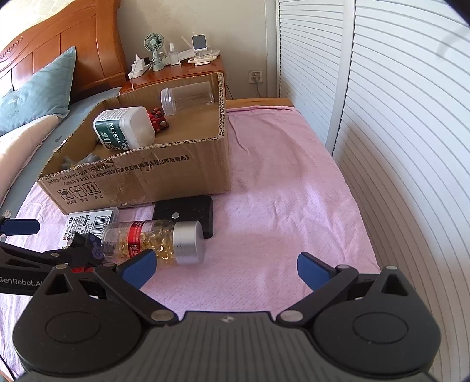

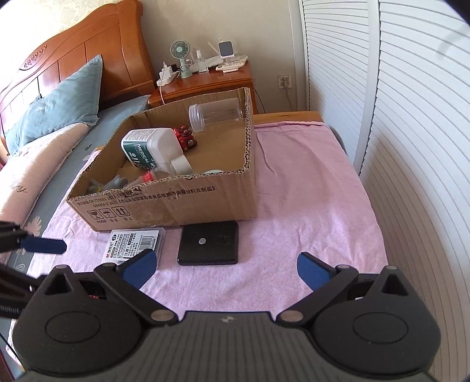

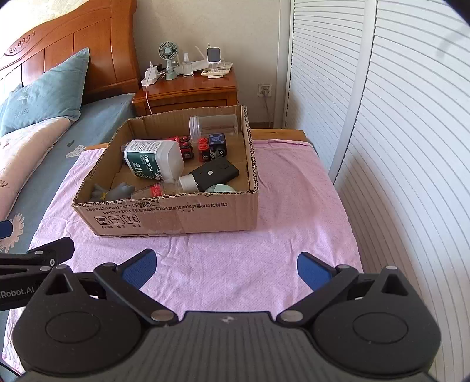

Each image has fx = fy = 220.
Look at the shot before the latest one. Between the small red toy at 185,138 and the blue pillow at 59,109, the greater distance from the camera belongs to the blue pillow.
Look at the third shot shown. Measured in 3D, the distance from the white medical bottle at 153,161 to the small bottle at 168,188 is 47 millimetres.
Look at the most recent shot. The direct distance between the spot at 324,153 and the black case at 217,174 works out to 655 millimetres.
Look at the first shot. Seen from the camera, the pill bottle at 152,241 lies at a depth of 175 millimetres.
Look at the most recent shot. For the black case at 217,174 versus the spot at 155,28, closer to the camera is the black case at 217,174.
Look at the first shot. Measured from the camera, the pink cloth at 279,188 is 251 millimetres away.
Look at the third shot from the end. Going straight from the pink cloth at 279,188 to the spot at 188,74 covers 777 millimetres.
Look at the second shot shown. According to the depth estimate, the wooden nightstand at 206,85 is 828 millimetres from the camera.
